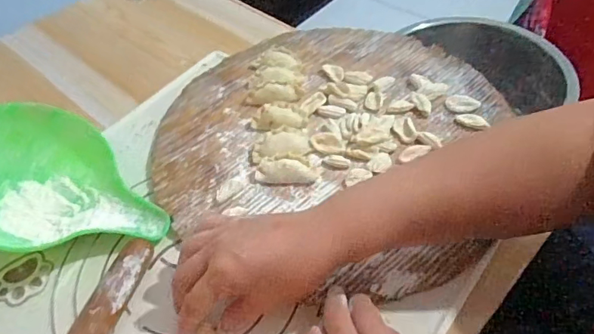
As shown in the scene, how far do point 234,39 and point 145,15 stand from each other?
13.9 cm

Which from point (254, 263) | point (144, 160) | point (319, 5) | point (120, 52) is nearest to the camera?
point (254, 263)

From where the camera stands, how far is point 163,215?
0.44 metres

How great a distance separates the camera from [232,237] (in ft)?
1.13

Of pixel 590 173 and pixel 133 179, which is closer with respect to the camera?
pixel 590 173

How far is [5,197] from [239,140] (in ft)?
0.74

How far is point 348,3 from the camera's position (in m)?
1.72

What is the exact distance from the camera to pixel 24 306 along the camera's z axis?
40.3 centimetres

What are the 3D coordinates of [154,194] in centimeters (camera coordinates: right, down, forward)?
(-13.7, 2.6, 46.0)

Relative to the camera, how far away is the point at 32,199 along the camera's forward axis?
1.491 ft

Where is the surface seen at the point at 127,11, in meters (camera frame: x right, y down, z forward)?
(-0.236, -0.216, 0.667)

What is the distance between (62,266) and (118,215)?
0.06m

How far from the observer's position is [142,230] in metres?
0.43

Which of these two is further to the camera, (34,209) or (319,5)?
(319,5)

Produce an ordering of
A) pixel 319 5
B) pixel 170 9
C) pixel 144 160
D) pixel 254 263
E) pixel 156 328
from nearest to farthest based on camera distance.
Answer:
pixel 254 263, pixel 156 328, pixel 144 160, pixel 170 9, pixel 319 5

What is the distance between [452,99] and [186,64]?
0.32 meters

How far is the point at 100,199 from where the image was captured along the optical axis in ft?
1.49

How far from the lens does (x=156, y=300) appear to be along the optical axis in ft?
1.30

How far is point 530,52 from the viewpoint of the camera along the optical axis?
2.554 feet

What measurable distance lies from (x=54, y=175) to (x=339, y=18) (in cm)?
142.7

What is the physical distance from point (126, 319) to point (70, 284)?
6.7 centimetres

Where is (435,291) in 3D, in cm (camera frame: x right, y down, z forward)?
(11.2, 10.1, 38.8)

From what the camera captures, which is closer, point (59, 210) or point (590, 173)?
point (590, 173)
